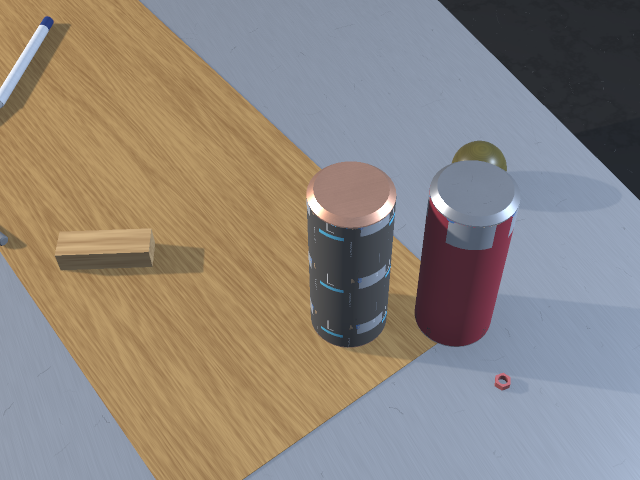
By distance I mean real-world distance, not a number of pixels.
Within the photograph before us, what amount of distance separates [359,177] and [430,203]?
45 mm

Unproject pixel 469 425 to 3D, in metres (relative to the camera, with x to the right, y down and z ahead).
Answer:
(0.096, 0.119, 0.557)

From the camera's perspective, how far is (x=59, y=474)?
1.768ft

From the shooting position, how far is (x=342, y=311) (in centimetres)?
55.7

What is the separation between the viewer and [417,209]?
0.68 m

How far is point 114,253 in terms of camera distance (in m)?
0.63

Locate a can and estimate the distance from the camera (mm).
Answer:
[464, 250], 510 mm

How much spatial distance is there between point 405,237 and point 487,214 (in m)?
0.17

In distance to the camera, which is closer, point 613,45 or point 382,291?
point 382,291

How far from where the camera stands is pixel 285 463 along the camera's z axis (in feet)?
1.78

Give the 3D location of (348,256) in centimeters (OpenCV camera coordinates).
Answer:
(1.7, 1.0, 51.3)

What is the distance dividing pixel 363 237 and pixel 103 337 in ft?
0.70

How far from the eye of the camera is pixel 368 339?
58.8cm

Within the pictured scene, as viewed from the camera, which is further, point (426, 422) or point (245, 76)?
point (245, 76)

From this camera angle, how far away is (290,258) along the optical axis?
64.5 centimetres

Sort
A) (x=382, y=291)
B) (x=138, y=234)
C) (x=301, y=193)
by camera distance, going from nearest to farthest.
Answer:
(x=382, y=291) → (x=138, y=234) → (x=301, y=193)

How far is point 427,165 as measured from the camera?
70.7 cm

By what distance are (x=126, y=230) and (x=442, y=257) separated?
24.8 cm
